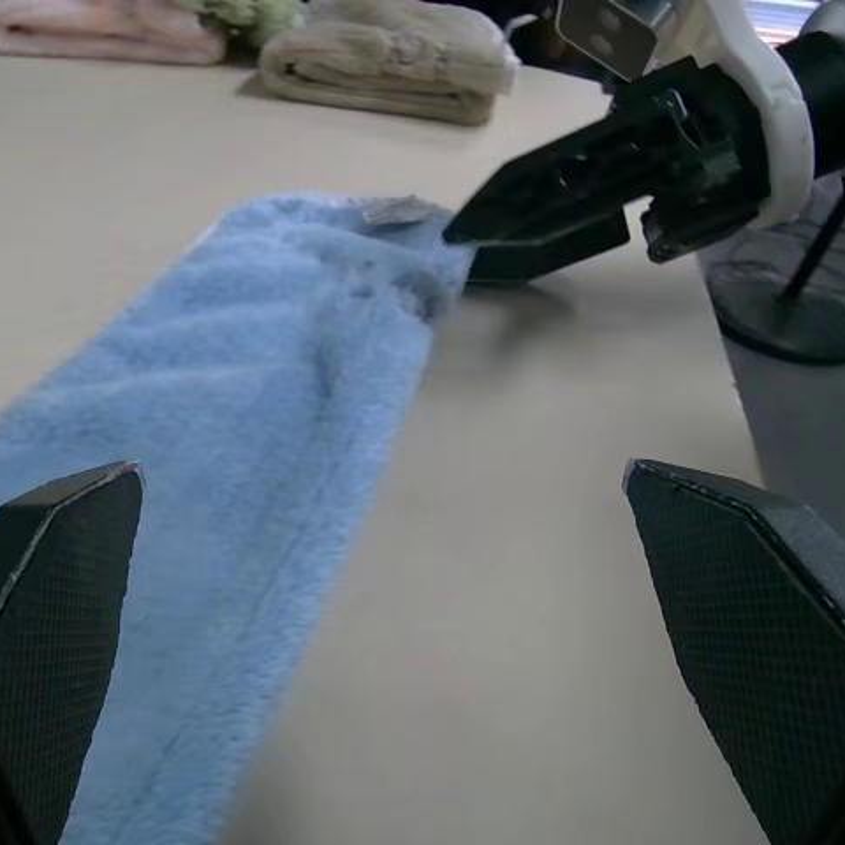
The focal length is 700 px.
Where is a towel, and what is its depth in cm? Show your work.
Location: (400, 57)
Edges: (273, 39), (512, 72)
Size in the image = √((512 - 273)² + (72 - 39)²) = 241 px
True size ≈ 15.7 cm
Distance = focal length × true size / size in the image = 700 × 15.7 / 241 = 45.6 cm
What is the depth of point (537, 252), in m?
0.28
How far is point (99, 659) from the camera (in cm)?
8.3
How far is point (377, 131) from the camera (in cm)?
44.0
